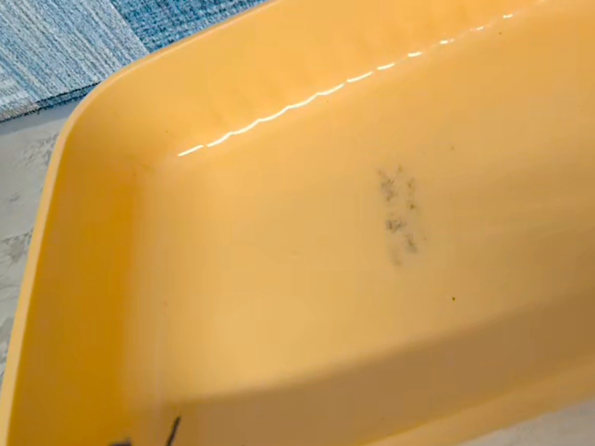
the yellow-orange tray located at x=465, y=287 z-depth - 255 mm.
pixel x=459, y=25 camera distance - 326 mm.
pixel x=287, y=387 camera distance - 274 mm.
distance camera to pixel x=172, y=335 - 323 mm.
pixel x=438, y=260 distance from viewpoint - 269 mm.
